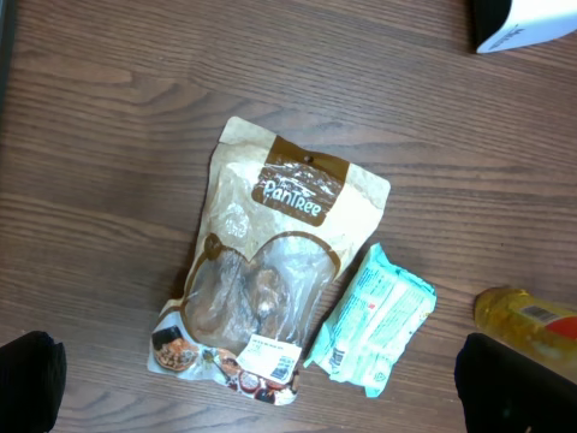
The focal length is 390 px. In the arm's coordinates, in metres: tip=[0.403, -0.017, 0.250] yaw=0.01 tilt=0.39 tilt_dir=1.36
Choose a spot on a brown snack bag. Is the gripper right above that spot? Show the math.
Brown snack bag: pixel (295, 202)
Spot straight below the gripper: (221, 237)
Offset right in the picture ~ 0.063 m
Offset up in the picture ~ 0.027 m
Picture right, in the arm's axes = (cos(yaw), sin(yaw)) = (cos(0.01), sin(0.01)) = (1.000, 0.010)
Picture up, in the arm's axes = (-sin(yaw), cos(yaw)) = (-0.010, 1.000)
Move = offset right * picture right + offset up * picture up = 0.063 * (1.000, 0.010) + 0.027 * (-0.010, 1.000) = (0.063, 0.028) m
Goal = tip + move = (0.403, -0.017) + (0.063, 0.028) = (0.466, 0.011) m
Distance to move = sqrt(0.063**2 + 0.028**2) = 0.069 m
Lined up (within 0.02 m)? 0.069 >= 0.02, so no
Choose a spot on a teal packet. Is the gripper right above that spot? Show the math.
Teal packet: pixel (382, 310)
Spot straight below the gripper: (221, 237)
Offset right in the picture ~ 0.140 m
Offset up in the picture ~ -0.065 m
Picture right, in the arm's axes = (cos(yaw), sin(yaw)) = (cos(0.01), sin(0.01)) = (1.000, 0.010)
Picture up, in the arm's axes = (-sin(yaw), cos(yaw)) = (-0.010, 1.000)
Move = offset right * picture right + offset up * picture up = 0.140 * (1.000, 0.010) + (-0.065) * (-0.010, 1.000) = (0.141, -0.064) m
Goal = tip + move = (0.403, -0.017) + (0.141, -0.064) = (0.544, -0.081) m
Distance to move = sqrt(0.141**2 + (-0.064)**2) = 0.155 m
Lined up (within 0.02 m)? 0.155 >= 0.02, so no
